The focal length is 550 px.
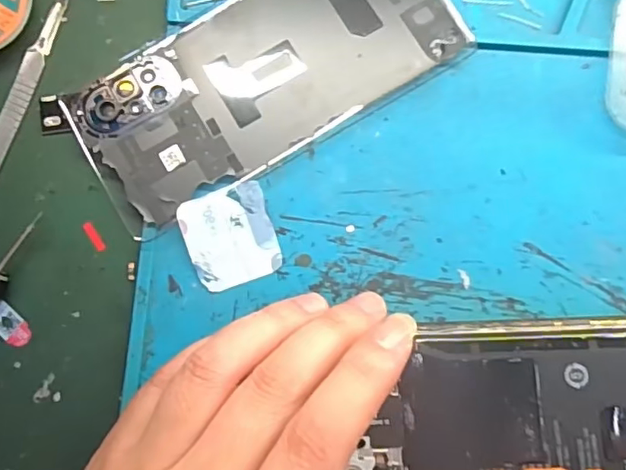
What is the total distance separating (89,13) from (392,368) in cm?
18.4

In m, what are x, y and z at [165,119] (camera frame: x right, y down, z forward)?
(-0.059, -0.046, 0.211)

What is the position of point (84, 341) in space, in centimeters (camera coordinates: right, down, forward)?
(-8.9, 4.1, 20.6)

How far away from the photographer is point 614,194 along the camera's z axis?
232mm

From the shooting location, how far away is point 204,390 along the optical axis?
0.560 feet

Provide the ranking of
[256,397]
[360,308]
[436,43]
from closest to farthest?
[256,397]
[360,308]
[436,43]

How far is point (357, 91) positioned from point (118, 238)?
0.110 metres

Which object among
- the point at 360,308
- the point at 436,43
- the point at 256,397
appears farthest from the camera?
the point at 436,43

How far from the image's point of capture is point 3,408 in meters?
0.200

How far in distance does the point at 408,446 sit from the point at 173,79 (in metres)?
0.162

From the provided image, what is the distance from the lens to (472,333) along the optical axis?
214 mm

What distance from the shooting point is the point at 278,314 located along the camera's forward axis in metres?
0.193

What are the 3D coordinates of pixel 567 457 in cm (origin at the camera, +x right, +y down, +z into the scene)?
(8.7, 7.7, 21.2)

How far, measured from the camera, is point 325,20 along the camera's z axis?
22.2cm

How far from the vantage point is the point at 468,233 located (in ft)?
0.733

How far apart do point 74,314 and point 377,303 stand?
0.115 metres

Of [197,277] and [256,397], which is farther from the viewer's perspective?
[197,277]

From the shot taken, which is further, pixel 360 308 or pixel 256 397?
pixel 360 308

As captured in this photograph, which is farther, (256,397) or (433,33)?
(433,33)

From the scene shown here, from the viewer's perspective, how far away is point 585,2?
23.5cm

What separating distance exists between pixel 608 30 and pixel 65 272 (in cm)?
23.3

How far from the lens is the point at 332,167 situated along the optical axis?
22.1 centimetres

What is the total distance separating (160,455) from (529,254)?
153 millimetres
